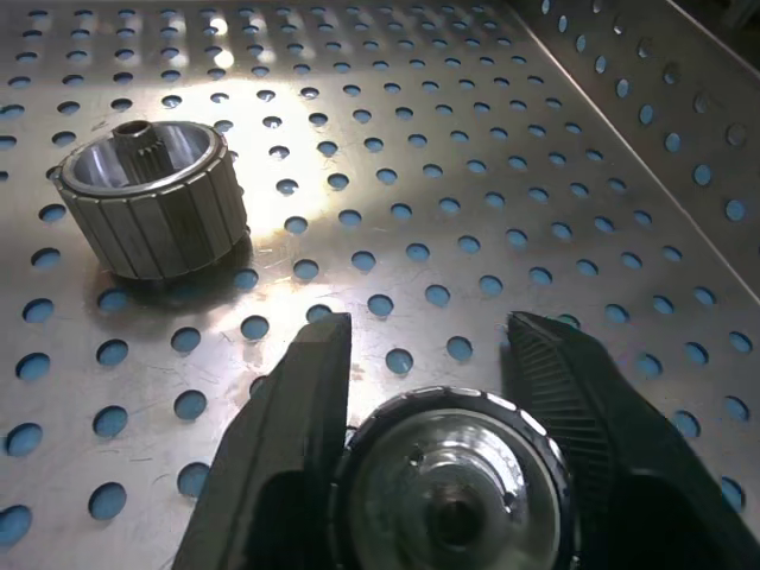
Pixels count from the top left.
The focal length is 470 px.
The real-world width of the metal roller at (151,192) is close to 0.037 metres.
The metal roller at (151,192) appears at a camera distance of 0.098 metres.
